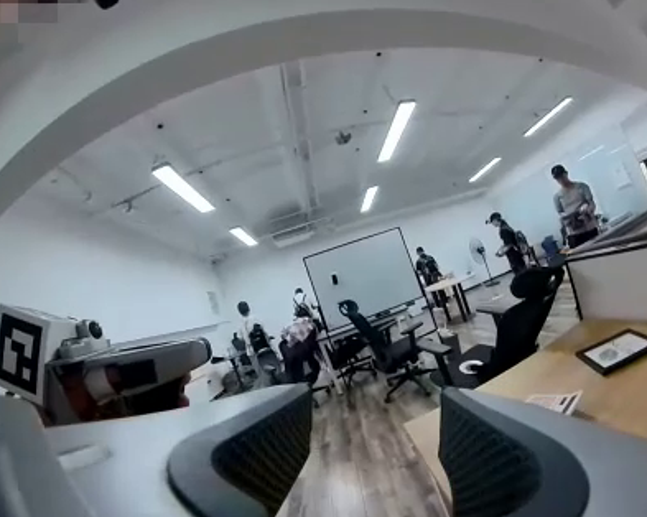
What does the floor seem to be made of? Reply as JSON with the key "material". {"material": "wood or wood-look planks"}
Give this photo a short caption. Wide-angle view of people in an office workspace
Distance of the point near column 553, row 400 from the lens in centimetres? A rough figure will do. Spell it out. Thirty-five centimetres.
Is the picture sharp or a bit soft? A bit soft, with wide-angle distortion
